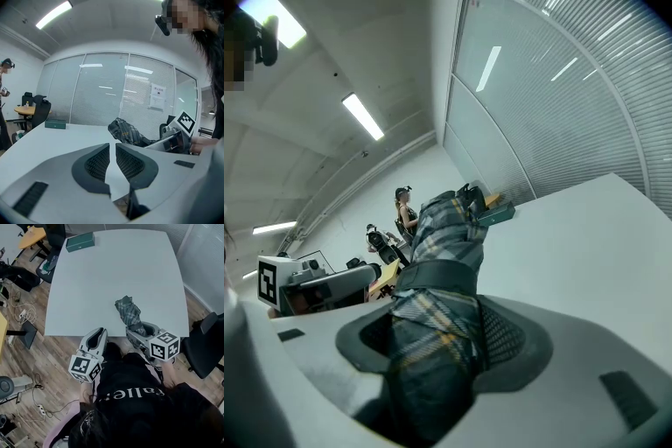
Which has more distance from the camera: the point at column 375, row 202 or the point at column 506, row 185?

Of the pair the point at column 506, row 185 and the point at column 375, row 202, the one farther out is the point at column 375, row 202.

Say the depth of the point at column 353, row 224.

The point at column 353, row 224 lies at roughly 3.34 metres from the camera.

What's the additional depth of the point at column 438, row 182 compared with the point at column 443, row 113?

Depth-wise, the point at column 438, row 182 exceeds the point at column 443, row 113 by 1.42 metres.

Is the point at column 374, row 110 nearer to the camera than the point at column 365, row 223, or the other way round?

Of the point at column 365, row 223 and the point at column 374, row 110, nearest the camera position is the point at column 374, row 110.

Could you work out the distance between the point at column 374, row 110 and the point at column 443, row 113?

As the crow flies, the point at column 374, row 110 to the point at column 443, row 113 is 1.59 metres.

From the point at column 506, row 185, how far is the point at column 438, row 182?

A string stretched from the point at column 506, row 185 to the point at column 438, row 182 would measure 1.99 metres.

Can you estimate how far the point at column 375, row 202 is from the point at column 353, row 224?

Going straight from the point at column 353, row 224 to the point at column 375, row 202 covers 0.94 metres.

